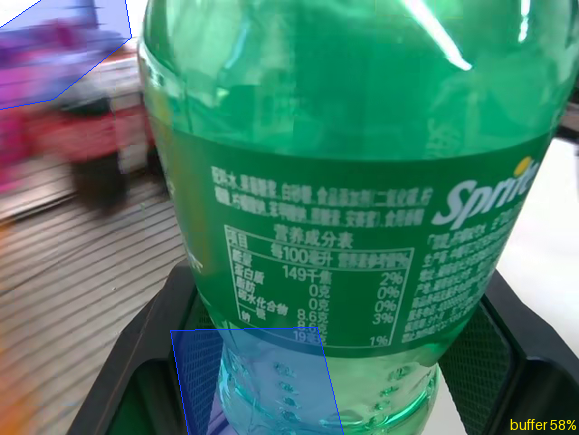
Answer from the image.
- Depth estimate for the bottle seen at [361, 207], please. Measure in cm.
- It's roughly 4.8 cm from the lens.
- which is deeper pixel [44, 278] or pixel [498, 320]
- Pixel [44, 278], I'd say.
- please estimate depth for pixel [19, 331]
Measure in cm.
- Pixel [19, 331] sits about 24.3 cm away.
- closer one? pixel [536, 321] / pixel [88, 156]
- Pixel [536, 321].
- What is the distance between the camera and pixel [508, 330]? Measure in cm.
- Approximately 6.1 cm.
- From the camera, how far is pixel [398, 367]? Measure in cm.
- About 6.3 cm.
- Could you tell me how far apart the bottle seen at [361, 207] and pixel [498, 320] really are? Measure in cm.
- Close to 3.8 cm.
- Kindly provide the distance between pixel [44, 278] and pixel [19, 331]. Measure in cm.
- Just about 5.0 cm.
